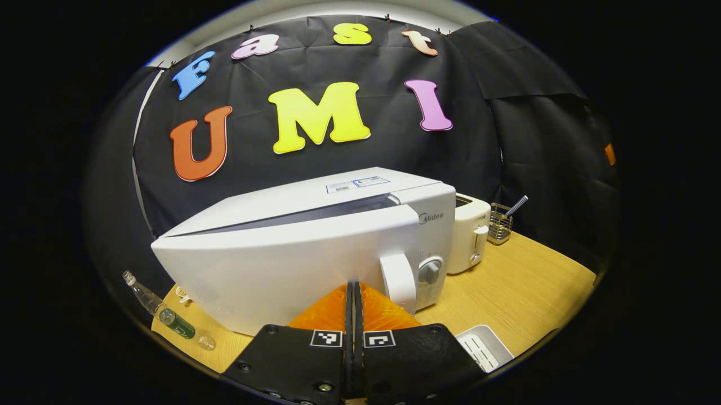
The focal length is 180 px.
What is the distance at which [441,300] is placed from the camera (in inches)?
10.35

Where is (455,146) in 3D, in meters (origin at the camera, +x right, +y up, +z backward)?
(0.406, 0.280, -0.637)

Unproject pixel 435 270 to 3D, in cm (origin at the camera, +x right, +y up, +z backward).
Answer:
(9.3, -9.0, -19.1)

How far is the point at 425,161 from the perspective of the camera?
2.058ft

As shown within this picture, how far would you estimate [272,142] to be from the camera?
1.671 ft

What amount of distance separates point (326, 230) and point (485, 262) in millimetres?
401

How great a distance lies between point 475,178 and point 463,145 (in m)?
0.170

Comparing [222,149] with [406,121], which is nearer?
[222,149]

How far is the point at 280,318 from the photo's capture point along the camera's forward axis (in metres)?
0.143

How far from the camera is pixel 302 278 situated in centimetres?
13.0

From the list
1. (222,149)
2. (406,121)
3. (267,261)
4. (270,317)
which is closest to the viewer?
(267,261)

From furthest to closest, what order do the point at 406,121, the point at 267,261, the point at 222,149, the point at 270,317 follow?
the point at 406,121
the point at 222,149
the point at 270,317
the point at 267,261

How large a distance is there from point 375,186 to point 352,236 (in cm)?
9.9

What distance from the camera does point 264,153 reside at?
508 mm

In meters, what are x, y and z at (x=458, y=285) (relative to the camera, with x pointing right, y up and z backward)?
(0.199, -0.181, -0.286)

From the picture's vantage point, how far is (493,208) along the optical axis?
0.414 m

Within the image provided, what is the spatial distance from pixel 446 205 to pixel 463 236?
6.00 inches

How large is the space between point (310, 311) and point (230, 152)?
61.3 cm

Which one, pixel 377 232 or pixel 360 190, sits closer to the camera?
pixel 377 232

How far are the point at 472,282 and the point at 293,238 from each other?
1.165 ft

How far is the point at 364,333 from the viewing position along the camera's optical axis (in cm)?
6.6

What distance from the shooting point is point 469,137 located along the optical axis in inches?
24.99

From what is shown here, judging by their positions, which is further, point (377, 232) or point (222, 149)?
point (222, 149)
